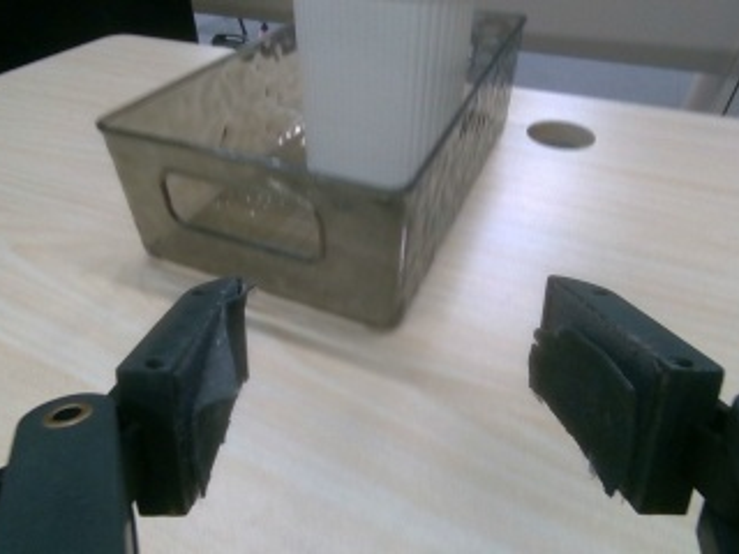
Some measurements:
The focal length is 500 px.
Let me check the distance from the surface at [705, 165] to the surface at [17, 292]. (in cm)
44.0 cm
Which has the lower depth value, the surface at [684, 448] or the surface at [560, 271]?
the surface at [684, 448]
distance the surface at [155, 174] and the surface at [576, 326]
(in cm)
21.1 cm
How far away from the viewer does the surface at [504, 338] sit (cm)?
23.8 cm
